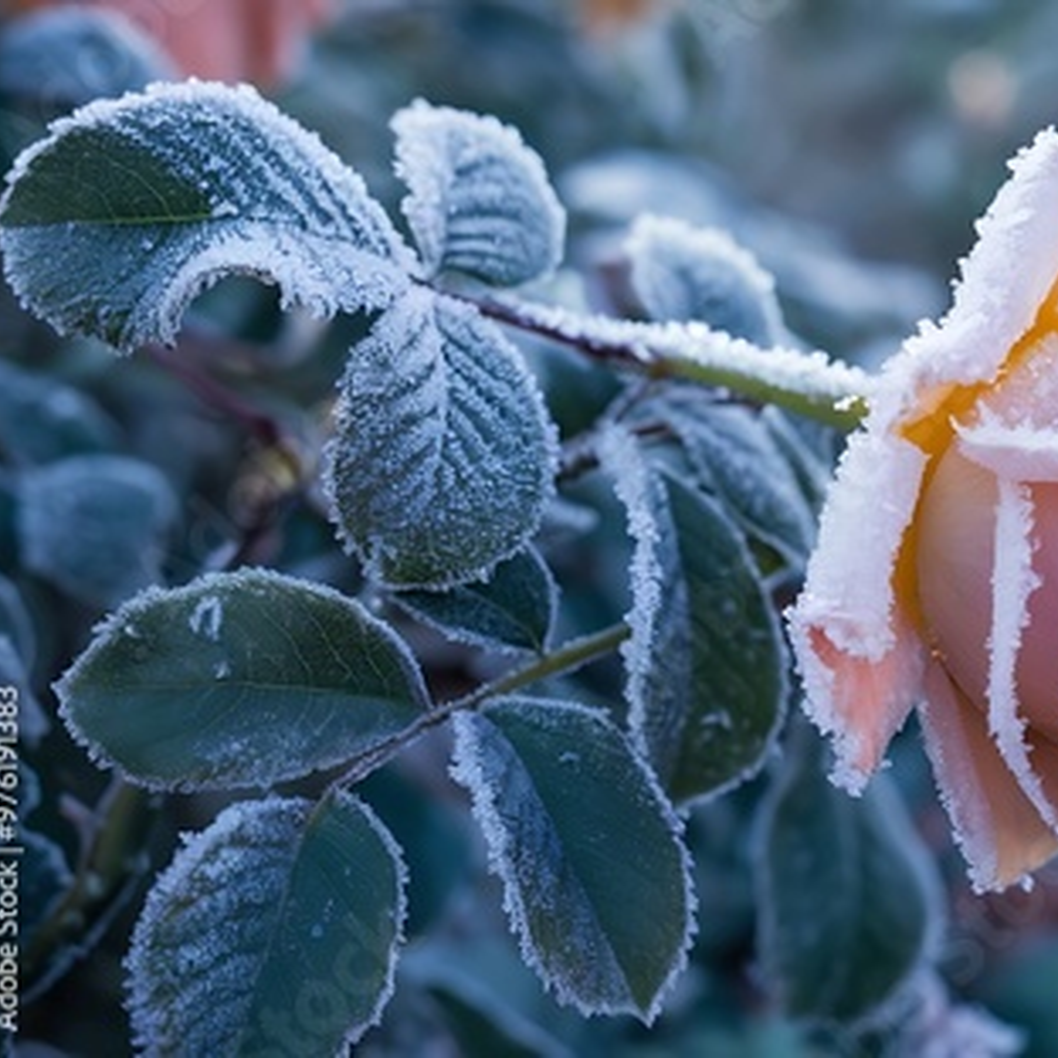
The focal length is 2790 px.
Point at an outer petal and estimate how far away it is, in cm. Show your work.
Pixel: (859, 605)
Edge pixels: (849, 785), (873, 435)
Size in pixels = sqrt((873 - 849)^2 + (785 - 435)^2) = 351 px
Physical size: about 3.6 cm
Distance = focal length * physical size / size in pixels = 2790 * 3.6 / 351 = 28.6 cm
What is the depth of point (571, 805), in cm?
31.0
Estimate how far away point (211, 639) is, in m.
0.30
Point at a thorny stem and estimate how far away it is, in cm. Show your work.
Pixel: (690, 364)
Edge pixels: (473, 303), (866, 405)
Size in pixels = sqrt((866 - 473)^2 + (405 - 303)^2) = 406 px
Physical size: about 4.7 cm
Distance = focal length * physical size / size in pixels = 2790 * 4.7 / 406 = 32.3 cm
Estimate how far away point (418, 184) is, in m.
0.33
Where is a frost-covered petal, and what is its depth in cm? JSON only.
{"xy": [1005, 272], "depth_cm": 29.5}
